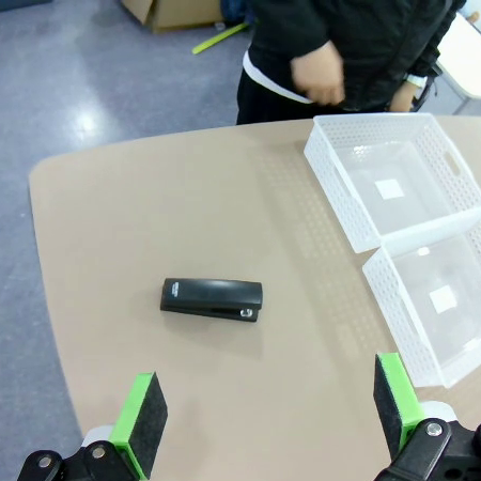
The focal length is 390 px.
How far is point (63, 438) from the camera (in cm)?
110.3
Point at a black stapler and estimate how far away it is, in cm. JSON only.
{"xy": [211, 298], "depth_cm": 42.7}
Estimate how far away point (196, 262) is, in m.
0.493
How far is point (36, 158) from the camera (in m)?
1.501
